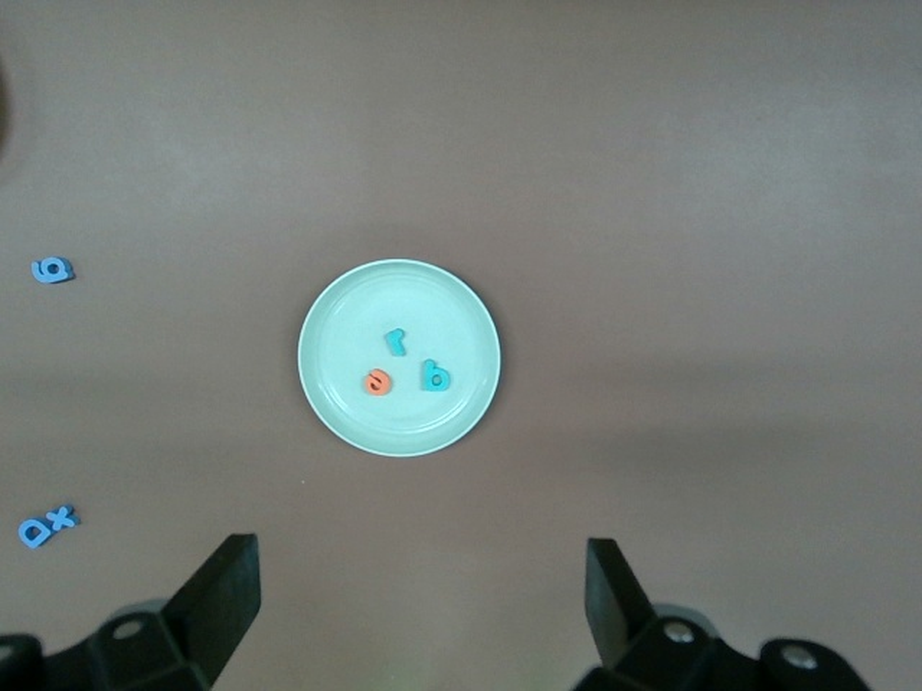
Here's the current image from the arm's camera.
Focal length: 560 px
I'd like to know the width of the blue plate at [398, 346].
0.20 meters
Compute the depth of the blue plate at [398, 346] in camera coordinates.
0.56 meters
